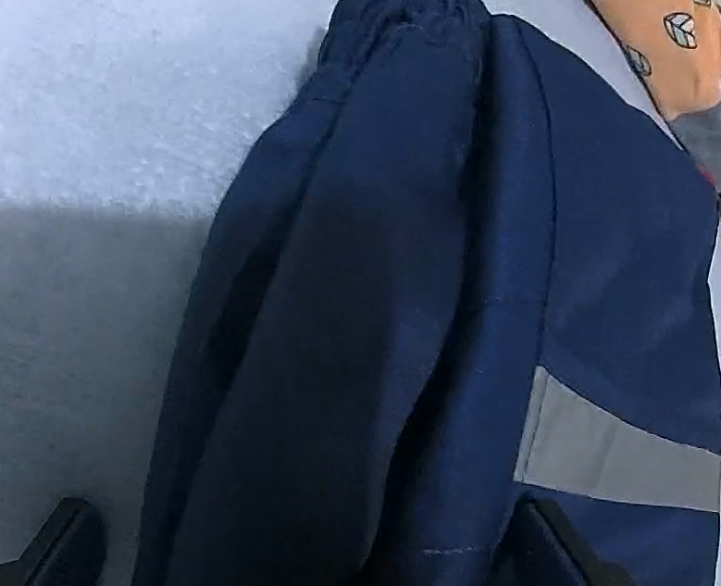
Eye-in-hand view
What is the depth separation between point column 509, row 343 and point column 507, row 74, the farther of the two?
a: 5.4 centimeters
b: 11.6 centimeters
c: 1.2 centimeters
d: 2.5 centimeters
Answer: d
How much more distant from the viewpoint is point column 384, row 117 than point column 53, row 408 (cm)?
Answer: 2.1 centimeters
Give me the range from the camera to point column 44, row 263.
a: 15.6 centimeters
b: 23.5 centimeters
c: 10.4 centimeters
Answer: c
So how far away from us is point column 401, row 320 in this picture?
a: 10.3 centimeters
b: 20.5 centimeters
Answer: a
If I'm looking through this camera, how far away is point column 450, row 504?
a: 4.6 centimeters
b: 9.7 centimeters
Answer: b
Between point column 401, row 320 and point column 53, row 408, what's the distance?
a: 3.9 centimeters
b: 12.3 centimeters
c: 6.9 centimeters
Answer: c
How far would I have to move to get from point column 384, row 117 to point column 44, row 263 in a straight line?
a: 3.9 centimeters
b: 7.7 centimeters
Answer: b
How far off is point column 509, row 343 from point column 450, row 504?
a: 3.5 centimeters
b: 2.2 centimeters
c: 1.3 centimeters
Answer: a
